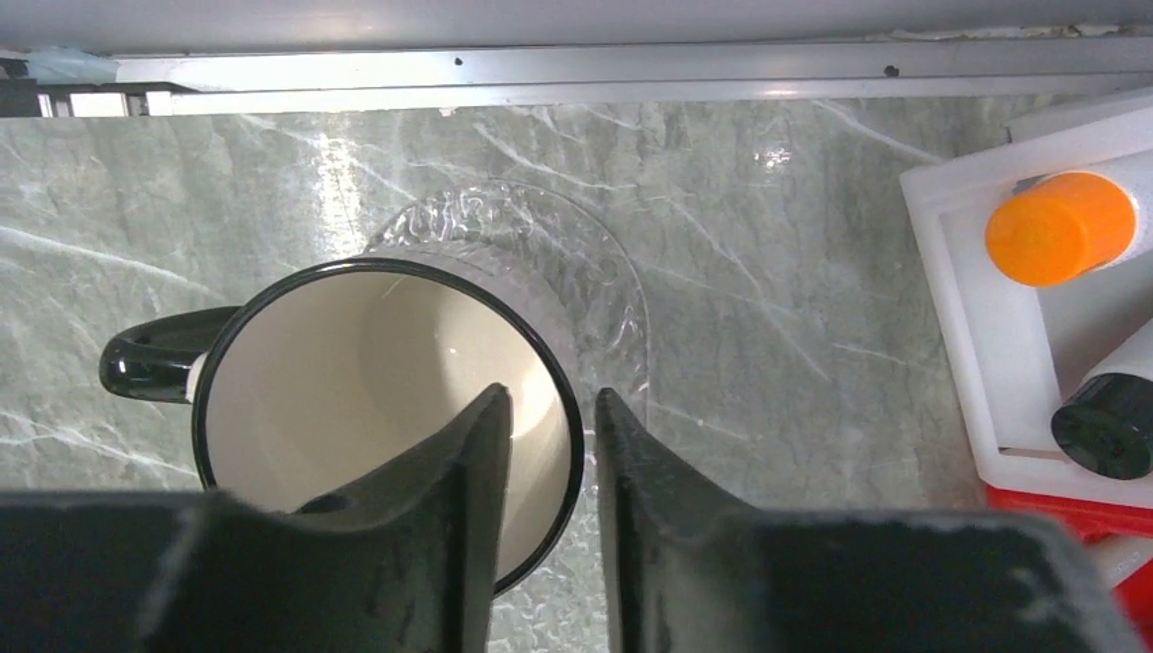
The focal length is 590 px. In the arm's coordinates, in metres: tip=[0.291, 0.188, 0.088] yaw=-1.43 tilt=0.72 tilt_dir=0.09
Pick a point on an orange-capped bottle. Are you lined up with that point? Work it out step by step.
Orange-capped bottle: pixel (1059, 226)
Going straight down, the gripper lands at: (550, 399)
Gap right in the picture ≈ 0.137 m
Gap up in the picture ≈ 0.045 m
Picture right, in the arm's axes = (cos(yaw), sin(yaw)) = (cos(-1.43), sin(-1.43)) = (0.140, -0.990)
Picture up, in the arm's axes = (-sin(yaw), cos(yaw)) = (0.990, 0.140)
Move = gap right · picture right + gap up · picture up = 0.137 · (0.140, -0.990) + 0.045 · (0.990, 0.140) = (0.064, -0.129) m
New position = tip + move = (0.291, 0.188) + (0.064, -0.129) = (0.355, 0.059) m
Length of the move = √(0.064² + (-0.129)²) = 0.144 m
Lined up (within 0.02 m)? 0.144 ≥ 0.02, so no
